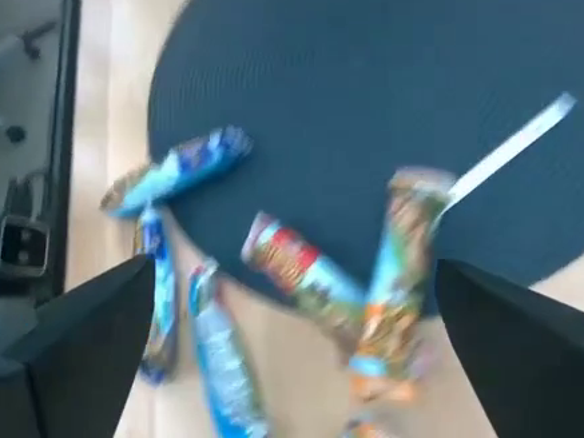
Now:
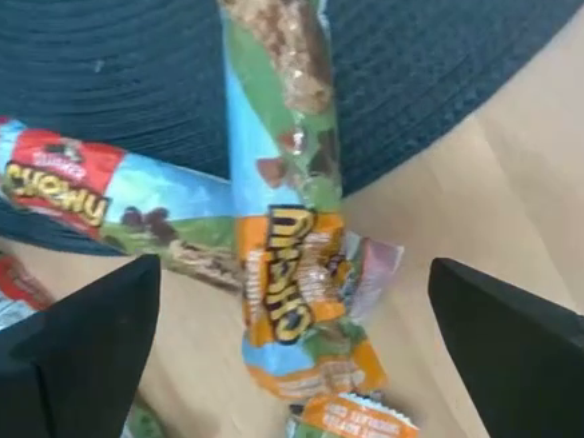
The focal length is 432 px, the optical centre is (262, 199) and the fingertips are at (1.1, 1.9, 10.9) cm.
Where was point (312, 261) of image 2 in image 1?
[396, 333]
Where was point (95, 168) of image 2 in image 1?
[305, 258]
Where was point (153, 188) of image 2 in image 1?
[328, 275]
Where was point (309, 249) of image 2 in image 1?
[397, 325]
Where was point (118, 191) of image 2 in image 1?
[311, 271]
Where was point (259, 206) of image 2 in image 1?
[381, 299]
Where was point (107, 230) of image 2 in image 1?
[295, 291]
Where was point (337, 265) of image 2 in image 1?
[406, 339]
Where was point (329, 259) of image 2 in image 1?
[404, 336]
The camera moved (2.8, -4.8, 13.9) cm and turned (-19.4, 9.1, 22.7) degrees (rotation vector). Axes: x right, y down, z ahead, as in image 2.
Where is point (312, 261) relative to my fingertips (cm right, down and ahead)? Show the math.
Match in image 1: (396, 333)
Lens distortion: small
With the camera's turn undone = (396, 333) rotated by (19.4, -9.1, -22.7) degrees = (333, 139)
Disparity in y = 139 − 261 = -122 px
Pixels from centre = 139 − 199 = -60 px
Depth = (focal length × move down − pixels from centre × move ahead) / disparity = (432 × (-4.8) − (-60) × 13.9) / (-122) = (-2073.6 − (-834)) / (-122) = -1239.6 / (-122) = 10.2 cm
Right of the camera = (x − centre x) × depth / focal length = (312 − 262) × 10.2 / 432 = 1.2 cm
Down from the camera = (y − centre y) × depth / focal length = (261 − 199) × 10.2 / 432 = 1.5 cm
From the fingertips = (right, down, depth) − fingertips = (1.2, 1.5, 10.2) − (1.1, 1.9, 10.9) = (0.1, -0.4, -0.7) cm
Between the fingers? yes
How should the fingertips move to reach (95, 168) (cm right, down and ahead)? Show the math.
Match in image 1: (305, 258)
Lens distortion: small
With the camera's turn undone = (305, 258) rotated by (19.4, -9.1, -22.7) degrees = (228, 106)
Disparity in x = 228 − 95 = 133 px
Pixels from centre = 228 − 262 = -34 px
Depth = (focal length × move right − pixels from centre × move ahead) / disparity = (432 × 2.8 − (-34) × 13.9) / 133 = (1209.6 − (-472.6)) / 133 = 1682.2 / 133 = 12.6 cm
Right of the camera = (x − centre x) × depth / focal length = (95 − 262) × 12.6 / 432 = -4.9 cm
Down from the camera = (y − centre y) × depth / focal length = (168 − 199) × 12.6 / 432 = -0.9 cm
From the fingertips = (right, down, depth) − fingertips = (-4.9, -0.9, 12.6) − (1.1, 1.9, 10.9) = (-6.0, -2.8, 1.7) cm
Between the fingers? no
